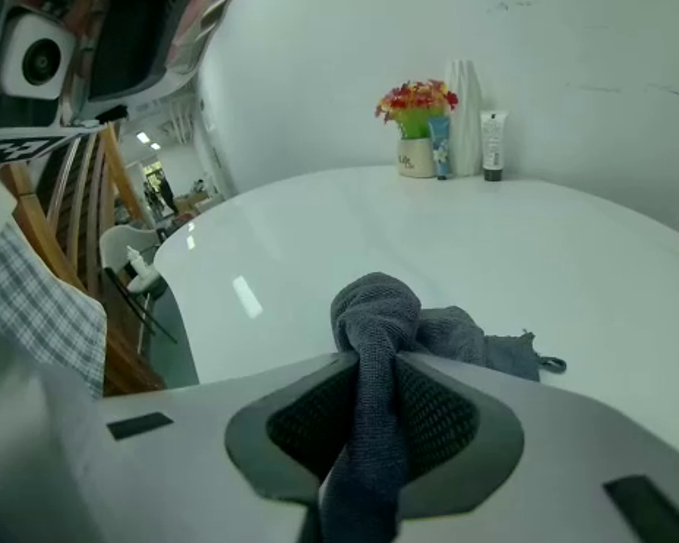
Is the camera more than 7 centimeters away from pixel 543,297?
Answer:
Yes.
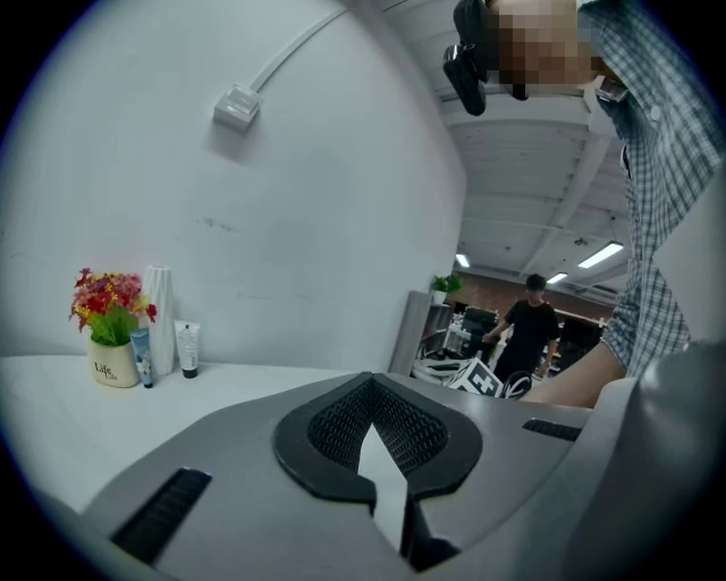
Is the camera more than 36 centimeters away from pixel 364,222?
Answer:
Yes.
